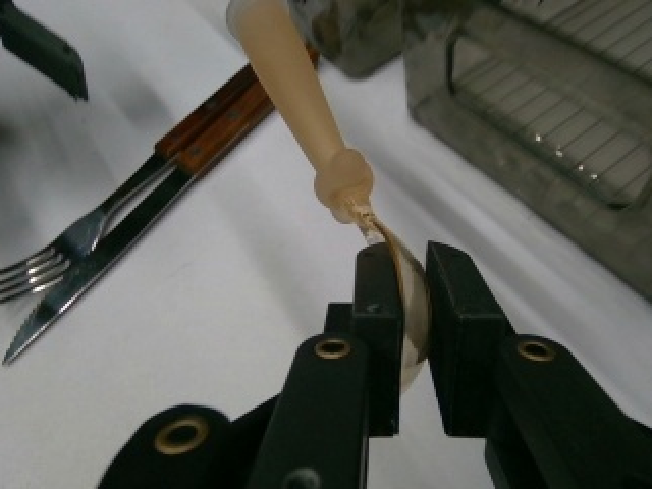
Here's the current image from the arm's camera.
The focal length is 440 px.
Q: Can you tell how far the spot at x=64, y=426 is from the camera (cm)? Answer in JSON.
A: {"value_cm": 16.9}
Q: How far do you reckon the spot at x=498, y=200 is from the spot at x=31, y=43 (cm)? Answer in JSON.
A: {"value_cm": 21.4}
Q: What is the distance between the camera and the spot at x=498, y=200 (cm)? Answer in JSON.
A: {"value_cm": 18.1}
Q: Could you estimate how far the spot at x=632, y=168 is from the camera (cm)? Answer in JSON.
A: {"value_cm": 12.0}
